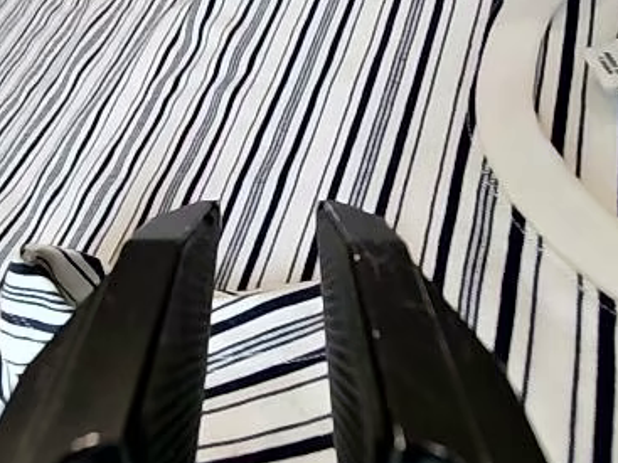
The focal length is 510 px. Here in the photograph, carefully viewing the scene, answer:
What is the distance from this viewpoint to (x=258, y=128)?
0.210 metres

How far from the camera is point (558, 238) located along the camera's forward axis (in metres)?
0.137

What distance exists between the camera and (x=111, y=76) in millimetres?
269

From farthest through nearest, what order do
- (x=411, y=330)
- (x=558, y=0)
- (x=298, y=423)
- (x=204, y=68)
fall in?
1. (x=204, y=68)
2. (x=558, y=0)
3. (x=298, y=423)
4. (x=411, y=330)

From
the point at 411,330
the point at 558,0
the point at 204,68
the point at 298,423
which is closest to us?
the point at 411,330

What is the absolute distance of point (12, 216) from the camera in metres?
0.239

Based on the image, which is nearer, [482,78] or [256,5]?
[482,78]

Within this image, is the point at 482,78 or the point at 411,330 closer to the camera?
the point at 411,330

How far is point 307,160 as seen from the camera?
19.0cm

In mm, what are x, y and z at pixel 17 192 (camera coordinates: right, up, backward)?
(-146, 19, -249)

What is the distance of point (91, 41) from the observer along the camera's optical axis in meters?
0.297

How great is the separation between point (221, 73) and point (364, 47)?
72 millimetres

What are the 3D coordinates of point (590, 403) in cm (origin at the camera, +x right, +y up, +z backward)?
(6.2, -3.7, -11.9)

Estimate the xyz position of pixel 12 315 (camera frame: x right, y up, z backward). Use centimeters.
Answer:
(-9.6, -2.7, -16.3)

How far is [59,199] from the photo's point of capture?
0.772 feet

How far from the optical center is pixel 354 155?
183 mm

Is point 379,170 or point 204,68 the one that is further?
point 204,68

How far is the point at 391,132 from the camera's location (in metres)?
0.181

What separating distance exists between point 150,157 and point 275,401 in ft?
0.439

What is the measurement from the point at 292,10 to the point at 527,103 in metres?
0.129

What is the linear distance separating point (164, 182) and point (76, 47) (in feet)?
0.481

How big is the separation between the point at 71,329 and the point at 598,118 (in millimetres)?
153
